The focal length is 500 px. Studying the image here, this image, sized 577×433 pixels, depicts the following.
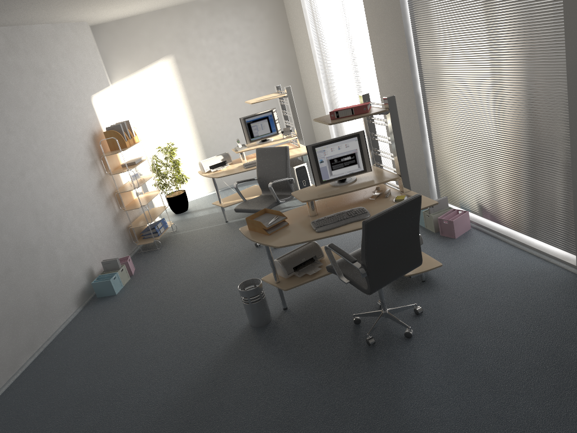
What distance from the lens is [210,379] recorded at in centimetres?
378

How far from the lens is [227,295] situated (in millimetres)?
4967

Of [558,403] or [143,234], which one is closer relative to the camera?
[558,403]

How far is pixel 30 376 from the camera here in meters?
4.48

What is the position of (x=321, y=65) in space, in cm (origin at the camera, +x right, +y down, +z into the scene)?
(51, -234, 776)

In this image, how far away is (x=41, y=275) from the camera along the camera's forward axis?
5056mm

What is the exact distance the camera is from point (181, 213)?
7928mm

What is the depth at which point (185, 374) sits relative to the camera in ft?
12.9

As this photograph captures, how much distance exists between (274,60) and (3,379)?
19.9ft

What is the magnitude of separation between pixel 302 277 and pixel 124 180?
363 centimetres

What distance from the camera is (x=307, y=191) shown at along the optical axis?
14.7 feet

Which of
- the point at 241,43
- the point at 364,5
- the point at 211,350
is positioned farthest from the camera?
the point at 241,43

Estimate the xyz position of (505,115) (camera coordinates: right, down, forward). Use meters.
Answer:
(1.81, -0.85, 4.18)

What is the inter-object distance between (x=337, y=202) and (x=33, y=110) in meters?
3.44

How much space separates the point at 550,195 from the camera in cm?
398

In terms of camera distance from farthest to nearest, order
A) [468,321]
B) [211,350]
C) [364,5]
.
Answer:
[364,5] → [211,350] → [468,321]

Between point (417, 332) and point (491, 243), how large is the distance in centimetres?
144

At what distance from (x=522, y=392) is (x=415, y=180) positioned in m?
3.31

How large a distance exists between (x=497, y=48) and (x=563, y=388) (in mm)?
2582

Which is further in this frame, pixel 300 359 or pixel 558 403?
pixel 300 359

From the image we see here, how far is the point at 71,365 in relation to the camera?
4.47m

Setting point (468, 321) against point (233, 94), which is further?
point (233, 94)

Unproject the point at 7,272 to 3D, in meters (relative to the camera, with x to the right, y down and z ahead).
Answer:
(-2.61, 0.52, 4.65)
